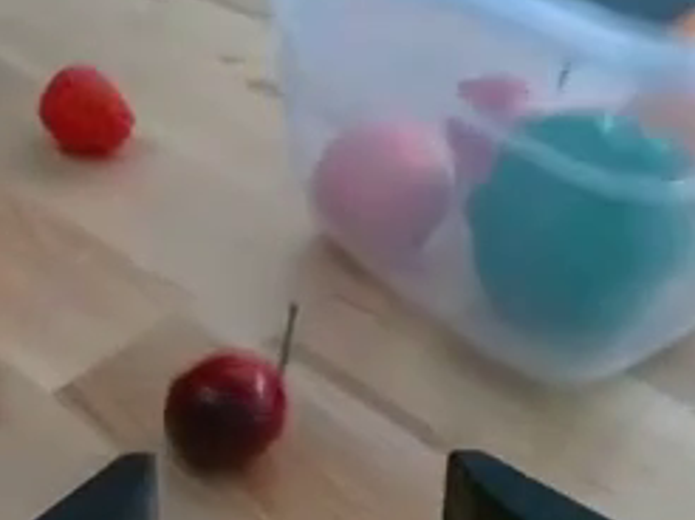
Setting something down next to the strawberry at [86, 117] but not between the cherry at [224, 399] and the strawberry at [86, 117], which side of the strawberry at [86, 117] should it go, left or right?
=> Left
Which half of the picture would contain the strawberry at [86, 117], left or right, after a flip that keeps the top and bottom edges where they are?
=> Right
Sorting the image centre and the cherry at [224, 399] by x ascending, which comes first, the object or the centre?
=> The object
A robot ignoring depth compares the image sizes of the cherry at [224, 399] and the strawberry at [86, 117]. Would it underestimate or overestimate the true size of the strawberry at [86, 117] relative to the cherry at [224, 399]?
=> Underestimate
